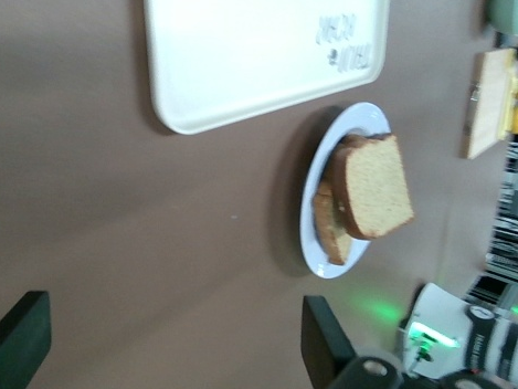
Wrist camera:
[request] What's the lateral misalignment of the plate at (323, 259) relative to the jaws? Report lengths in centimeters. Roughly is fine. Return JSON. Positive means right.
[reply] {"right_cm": 15}
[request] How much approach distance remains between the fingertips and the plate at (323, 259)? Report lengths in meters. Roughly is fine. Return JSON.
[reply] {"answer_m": 0.34}
